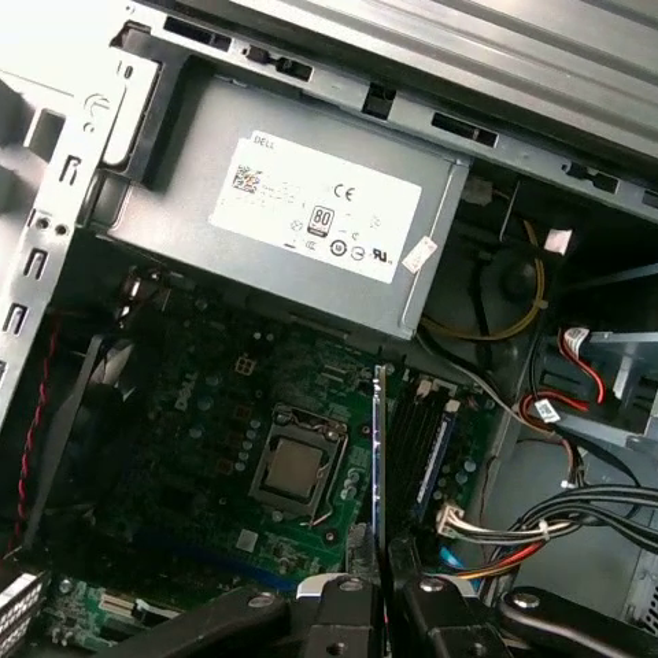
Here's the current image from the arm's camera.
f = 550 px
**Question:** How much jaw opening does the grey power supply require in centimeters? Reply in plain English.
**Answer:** The grey power supply measures 7.9cm across.

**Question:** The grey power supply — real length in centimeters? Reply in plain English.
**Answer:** In real life, the grey power supply is about 12.0cm long.

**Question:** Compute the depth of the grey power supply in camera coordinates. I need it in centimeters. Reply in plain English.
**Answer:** The range from the camera to the grey power supply is 22.3cm.

